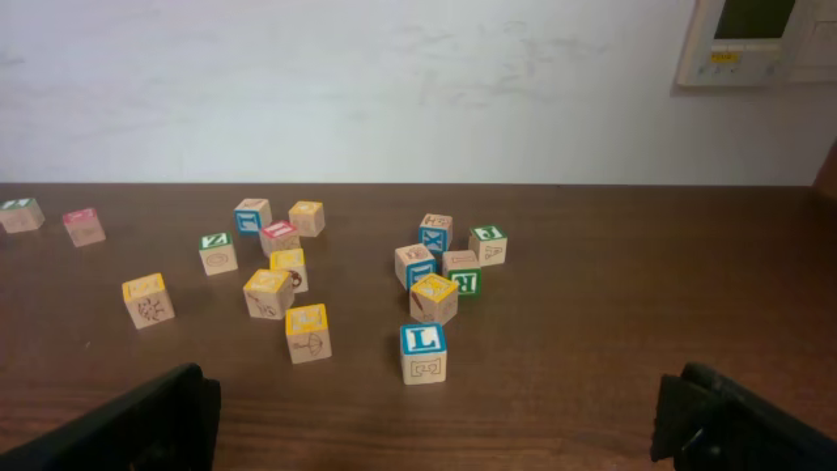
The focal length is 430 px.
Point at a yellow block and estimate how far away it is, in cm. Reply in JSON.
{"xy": [306, 319], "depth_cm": 32.5}
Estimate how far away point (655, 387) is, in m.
0.306
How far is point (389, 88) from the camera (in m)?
0.570
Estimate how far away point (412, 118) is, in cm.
59.1
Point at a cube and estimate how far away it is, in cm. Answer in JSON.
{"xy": [144, 292], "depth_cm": 35.9}
